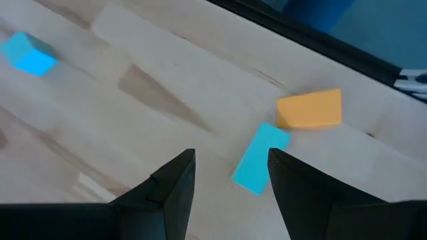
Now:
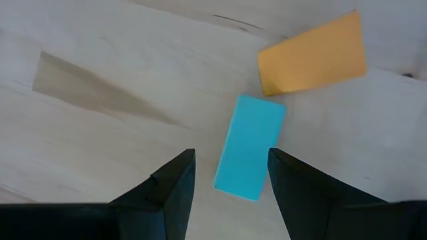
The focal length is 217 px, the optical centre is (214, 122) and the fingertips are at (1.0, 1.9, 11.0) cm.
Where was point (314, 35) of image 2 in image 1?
[315, 96]
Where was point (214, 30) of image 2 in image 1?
[252, 78]
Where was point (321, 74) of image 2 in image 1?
[315, 119]
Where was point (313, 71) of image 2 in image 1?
[311, 117]
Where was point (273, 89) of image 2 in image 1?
[283, 122]
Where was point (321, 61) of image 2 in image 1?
[316, 112]
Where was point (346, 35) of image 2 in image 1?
[333, 100]
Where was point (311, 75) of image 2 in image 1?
[310, 119]
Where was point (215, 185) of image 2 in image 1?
[233, 178]
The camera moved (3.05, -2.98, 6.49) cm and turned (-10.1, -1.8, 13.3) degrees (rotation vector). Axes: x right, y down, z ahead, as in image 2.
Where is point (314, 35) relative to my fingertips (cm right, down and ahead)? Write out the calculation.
Same point in image 1: (315, 96)
Lens distortion: small
Without the rotation = (315, 96) rotated by (10.1, 1.8, -13.3) degrees = (315, 30)
Disparity in y = 30 − 35 = -5 px, too small to triangulate
Estimated depth ≈ 11.1 cm
Right of the camera = (x − centre x) × depth ÷ focal length = (314 − 214) × 11.1 ÷ 217 = 5.1 cm
Down from the camera = (y − centre y) × depth ÷ focal length = (35 − 122) × 11.1 ÷ 217 = -4.5 cm
Offset = (right, down, depth) − fingertips = (5.1, -4.5, 11.1) − (1.0, 1.9, 11.0) = (4.1, -6.4, 0.1) cm
Between the fingers? no
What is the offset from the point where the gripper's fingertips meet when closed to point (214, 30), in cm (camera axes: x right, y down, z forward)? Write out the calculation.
Same point in image 1: (252, 78)
Lens distortion: small
Without the rotation = (252, 78) rotated by (10.1, 1.8, -13.3) degrees = (245, 27)
Disparity in x = 245 − 214 = 31 px
Pixels from centre = 245 − 214 = 31 px
Depth = (focal length × move right − pixels from centre × move ahead) ÷ disparity = (217 × 3.05 − 31 × 6.49) ÷ 31 = (661.85 − 201.19) ÷ 31 = 460.66 ÷ 31 = 14.9 cm
Right of the camera = (x − centre x) × depth ÷ focal length = (214 − 214) × 14.9 ÷ 217 = 0.0 cm
Down from the camera = (y − centre y) × depth ÷ focal length = (30 − 122) × 14.9 ÷ 217 = -6.3 cm
Offset = (right, down, depth) − fingertips = (0.0, -6.3, 14.9) − (1.0, 1.9, 11.0) = (-1.0, -8.2, 3.9) cm
Between the fingers? no
